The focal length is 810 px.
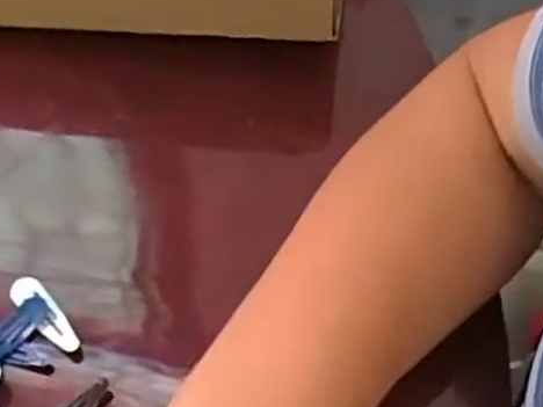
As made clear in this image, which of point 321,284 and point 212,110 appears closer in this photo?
point 321,284

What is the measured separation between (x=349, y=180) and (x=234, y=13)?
15.8cm

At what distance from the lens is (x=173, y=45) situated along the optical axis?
47.5 centimetres

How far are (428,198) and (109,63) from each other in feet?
0.81

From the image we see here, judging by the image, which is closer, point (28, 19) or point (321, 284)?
point (321, 284)

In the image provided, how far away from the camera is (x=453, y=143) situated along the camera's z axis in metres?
0.34

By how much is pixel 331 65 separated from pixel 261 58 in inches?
1.64

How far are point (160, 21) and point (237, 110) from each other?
7.9 centimetres

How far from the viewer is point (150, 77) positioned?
19.42 inches

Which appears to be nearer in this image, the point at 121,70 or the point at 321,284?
the point at 321,284

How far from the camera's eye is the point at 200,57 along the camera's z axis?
0.48 metres

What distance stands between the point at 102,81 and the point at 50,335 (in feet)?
0.60

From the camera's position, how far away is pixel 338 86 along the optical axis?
0.49 m

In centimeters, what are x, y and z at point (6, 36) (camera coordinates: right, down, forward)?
(-15.6, -9.9, 47.8)

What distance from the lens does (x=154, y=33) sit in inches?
18.41

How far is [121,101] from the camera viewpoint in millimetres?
507

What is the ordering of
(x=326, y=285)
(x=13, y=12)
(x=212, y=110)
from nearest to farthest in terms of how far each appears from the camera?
(x=326, y=285)
(x=13, y=12)
(x=212, y=110)

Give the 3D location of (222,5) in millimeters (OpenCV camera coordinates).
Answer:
(-27, -110, 444)

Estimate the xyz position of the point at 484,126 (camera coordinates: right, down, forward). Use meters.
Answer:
(0.090, -0.032, 0.340)

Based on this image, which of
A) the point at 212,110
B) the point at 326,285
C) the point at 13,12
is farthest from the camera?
the point at 212,110

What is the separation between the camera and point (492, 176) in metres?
0.33

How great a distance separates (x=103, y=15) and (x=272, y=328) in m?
0.24

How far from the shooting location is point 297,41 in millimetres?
466
